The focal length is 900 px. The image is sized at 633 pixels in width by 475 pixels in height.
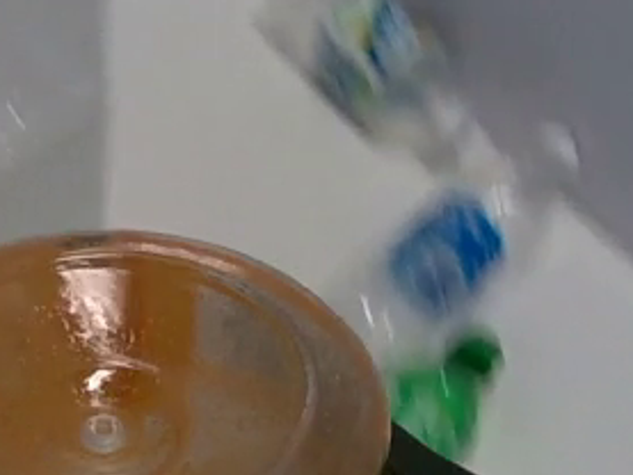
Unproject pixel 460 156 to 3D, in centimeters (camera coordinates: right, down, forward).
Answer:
(10.0, -5.7, 67.8)

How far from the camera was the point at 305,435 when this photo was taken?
0.09m

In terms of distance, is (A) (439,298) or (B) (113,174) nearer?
(A) (439,298)

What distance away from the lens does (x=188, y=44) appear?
0.72m

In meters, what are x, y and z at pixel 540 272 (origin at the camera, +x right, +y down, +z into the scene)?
(0.145, 0.024, 0.625)

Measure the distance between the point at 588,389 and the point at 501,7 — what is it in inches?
10.04

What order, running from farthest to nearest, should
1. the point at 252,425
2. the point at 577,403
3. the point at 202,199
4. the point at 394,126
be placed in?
the point at 394,126 > the point at 202,199 > the point at 577,403 > the point at 252,425

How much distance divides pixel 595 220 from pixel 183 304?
22.84 inches

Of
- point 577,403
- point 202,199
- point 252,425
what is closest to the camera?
point 252,425

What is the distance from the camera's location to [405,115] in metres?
0.67

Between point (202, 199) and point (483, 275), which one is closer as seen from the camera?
point (483, 275)

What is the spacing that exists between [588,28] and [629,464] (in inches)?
10.33

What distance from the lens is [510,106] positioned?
0.67m

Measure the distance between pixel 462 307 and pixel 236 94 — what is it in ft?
0.80

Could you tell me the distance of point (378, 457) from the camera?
99 mm

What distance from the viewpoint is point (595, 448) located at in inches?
21.70

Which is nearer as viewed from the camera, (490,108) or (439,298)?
(439,298)

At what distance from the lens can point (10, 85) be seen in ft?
1.32

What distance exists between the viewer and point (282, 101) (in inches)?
27.39

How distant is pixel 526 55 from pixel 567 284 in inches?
6.06

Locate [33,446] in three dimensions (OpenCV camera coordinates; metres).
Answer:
(-0.028, 0.021, 0.086)

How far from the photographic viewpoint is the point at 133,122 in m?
0.67
